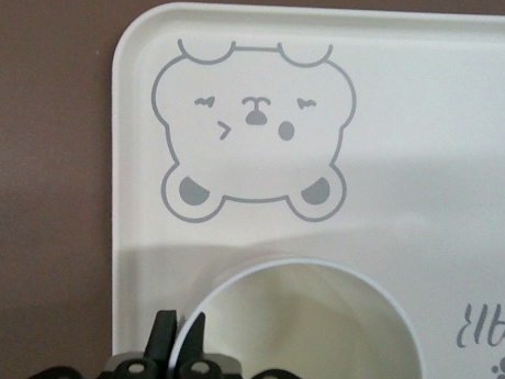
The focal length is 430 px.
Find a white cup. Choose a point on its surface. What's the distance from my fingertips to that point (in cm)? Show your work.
Where the fingertips would meet: pixel (178, 351), depth: about 16.4 cm
White cup: pixel (305, 316), depth: about 20.0 cm
Ahead = object depth - fingertip depth = 20.0 - 16.4 = 3.6 cm
Right of the fingertips: about 5.8 cm
Down from the fingertips: about -0.3 cm
Straight-line distance = sqrt(ahead^2 + right^2 + down^2) = sqrt(3.6^2 + 5.8^2 + (-0.3)^2) = 6.8 cm
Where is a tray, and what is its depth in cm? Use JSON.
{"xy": [405, 174], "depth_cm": 22.1}
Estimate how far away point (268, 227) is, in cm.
21.6
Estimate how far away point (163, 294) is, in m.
0.21
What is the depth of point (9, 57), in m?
0.21
